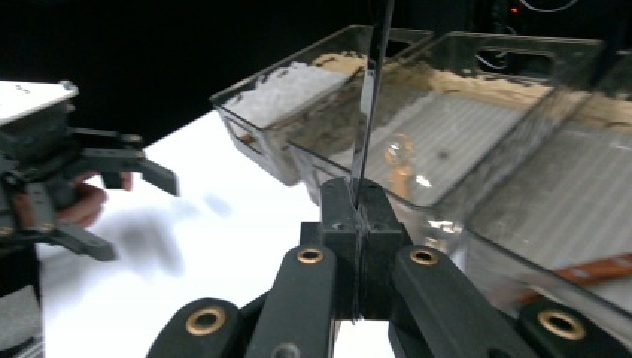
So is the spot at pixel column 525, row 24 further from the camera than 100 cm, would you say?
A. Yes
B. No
A.
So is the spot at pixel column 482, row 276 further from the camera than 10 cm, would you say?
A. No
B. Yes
B.
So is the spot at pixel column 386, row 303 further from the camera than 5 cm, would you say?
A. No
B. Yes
B.
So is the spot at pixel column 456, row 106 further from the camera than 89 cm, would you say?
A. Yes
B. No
B.
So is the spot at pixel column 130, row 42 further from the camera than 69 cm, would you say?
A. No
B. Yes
B.
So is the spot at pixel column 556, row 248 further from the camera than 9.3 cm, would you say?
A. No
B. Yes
B.
